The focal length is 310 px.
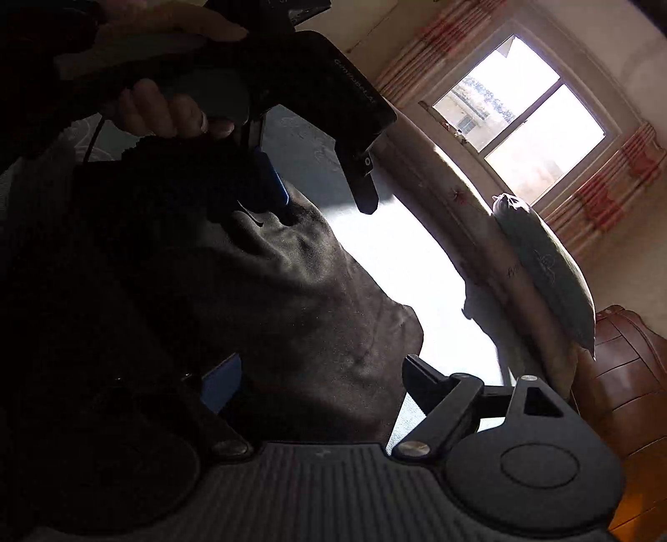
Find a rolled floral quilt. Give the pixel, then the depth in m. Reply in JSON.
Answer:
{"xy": [455, 209], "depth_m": 1.005}

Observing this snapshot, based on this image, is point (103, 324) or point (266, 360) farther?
point (266, 360)

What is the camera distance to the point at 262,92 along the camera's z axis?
16.8 cm

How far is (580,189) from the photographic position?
5.761 feet

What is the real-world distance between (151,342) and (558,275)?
1187 mm

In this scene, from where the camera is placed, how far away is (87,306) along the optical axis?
0.14 m

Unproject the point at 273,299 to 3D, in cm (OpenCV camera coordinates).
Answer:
(-3.6, 1.1, 21.7)

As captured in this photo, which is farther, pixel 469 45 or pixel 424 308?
pixel 469 45

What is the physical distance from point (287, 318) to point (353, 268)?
14.6 cm

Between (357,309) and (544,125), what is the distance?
9.403 ft

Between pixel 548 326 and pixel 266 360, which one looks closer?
pixel 266 360

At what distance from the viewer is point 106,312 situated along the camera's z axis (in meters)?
0.15

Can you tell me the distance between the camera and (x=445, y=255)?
825mm

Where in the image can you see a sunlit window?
[521, 121]

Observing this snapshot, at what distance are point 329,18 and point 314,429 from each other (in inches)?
94.96

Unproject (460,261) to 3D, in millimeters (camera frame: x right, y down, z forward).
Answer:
(439, -72, 933)

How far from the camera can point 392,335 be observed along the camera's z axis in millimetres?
327

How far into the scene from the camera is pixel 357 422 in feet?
0.71

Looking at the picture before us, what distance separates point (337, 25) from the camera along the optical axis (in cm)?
169.9
